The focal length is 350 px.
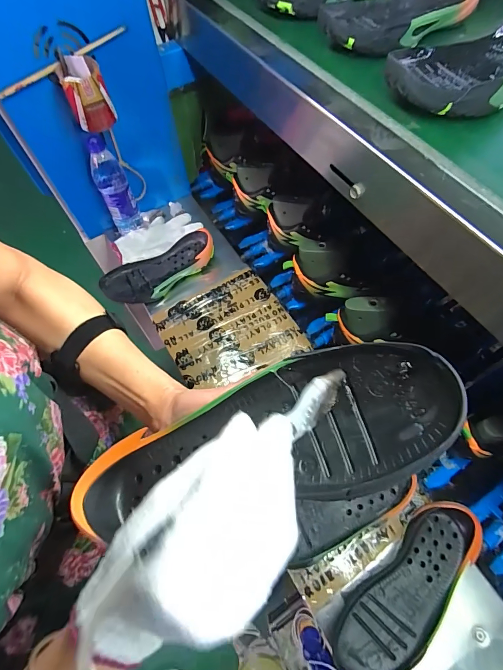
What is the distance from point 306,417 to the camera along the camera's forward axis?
25.1 centimetres

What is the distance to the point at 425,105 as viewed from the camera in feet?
1.229

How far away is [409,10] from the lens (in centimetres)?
47.9

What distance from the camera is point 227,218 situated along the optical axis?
0.896 metres

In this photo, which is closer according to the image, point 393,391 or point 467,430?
point 393,391

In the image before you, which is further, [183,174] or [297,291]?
[183,174]

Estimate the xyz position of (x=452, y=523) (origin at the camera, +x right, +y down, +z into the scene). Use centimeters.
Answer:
(29.5, 27.6, 51.6)

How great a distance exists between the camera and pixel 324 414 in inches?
10.19

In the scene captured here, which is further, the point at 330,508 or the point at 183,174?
the point at 183,174

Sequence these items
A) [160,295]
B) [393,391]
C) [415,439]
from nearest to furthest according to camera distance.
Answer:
[415,439] < [393,391] < [160,295]

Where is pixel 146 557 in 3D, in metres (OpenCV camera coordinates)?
(-0.052, 0.110, 0.175)

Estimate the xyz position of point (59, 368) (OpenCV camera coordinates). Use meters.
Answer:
(-0.210, 0.037, 0.387)

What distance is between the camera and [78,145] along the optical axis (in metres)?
0.698

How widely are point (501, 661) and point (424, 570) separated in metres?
0.678

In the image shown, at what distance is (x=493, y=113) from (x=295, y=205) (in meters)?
0.391

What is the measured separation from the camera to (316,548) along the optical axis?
50.5 centimetres

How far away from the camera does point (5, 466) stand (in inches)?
7.97

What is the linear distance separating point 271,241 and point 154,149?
1.103 feet

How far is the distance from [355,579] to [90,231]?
87.1 cm

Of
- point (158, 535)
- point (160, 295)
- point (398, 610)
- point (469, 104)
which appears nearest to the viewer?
point (158, 535)

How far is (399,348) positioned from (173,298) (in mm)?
588

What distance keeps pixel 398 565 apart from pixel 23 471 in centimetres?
50.2

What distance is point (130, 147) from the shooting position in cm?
79.8
